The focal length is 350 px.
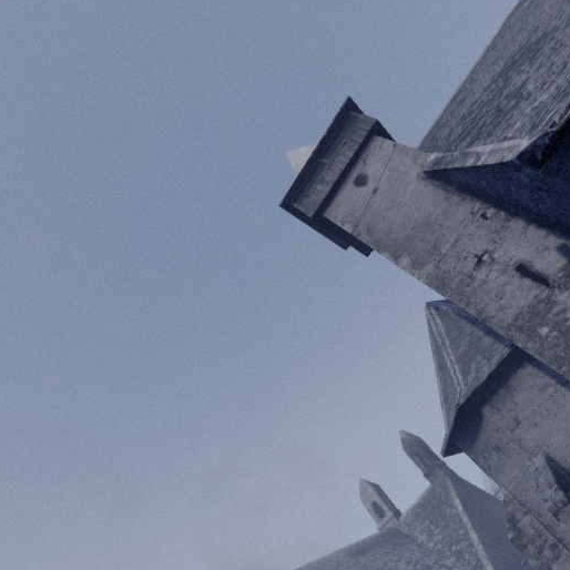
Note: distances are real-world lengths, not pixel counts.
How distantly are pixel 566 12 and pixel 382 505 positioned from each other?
1199 inches

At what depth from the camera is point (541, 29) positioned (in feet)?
28.2

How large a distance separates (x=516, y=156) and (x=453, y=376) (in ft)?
27.9

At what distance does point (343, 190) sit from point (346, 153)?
1271mm

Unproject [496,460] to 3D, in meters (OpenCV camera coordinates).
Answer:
(7.15, 5.92, 11.49)

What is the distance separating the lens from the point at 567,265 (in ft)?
23.4

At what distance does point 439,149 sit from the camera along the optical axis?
1035cm

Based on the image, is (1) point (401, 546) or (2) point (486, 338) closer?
(2) point (486, 338)

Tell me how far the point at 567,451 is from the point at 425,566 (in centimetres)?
1490

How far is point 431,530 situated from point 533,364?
1863 centimetres

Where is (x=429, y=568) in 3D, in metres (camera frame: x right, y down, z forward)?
(8.10, 15.73, 18.67)

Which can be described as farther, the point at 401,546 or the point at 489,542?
the point at 401,546

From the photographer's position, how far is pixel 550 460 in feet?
30.5

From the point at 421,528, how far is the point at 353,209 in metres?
23.7

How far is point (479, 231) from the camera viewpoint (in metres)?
8.58

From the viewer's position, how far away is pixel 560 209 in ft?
21.3

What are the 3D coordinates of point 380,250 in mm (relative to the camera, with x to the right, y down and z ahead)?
(2851, -1007, 10429)

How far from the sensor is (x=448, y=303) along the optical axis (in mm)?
14755

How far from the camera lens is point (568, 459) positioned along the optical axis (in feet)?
30.2

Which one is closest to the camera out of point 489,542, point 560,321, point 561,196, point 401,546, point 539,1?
point 561,196

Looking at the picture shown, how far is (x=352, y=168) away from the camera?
12253mm

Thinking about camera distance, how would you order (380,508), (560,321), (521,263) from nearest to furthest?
(560,321), (521,263), (380,508)

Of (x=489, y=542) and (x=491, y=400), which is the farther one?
(x=489, y=542)
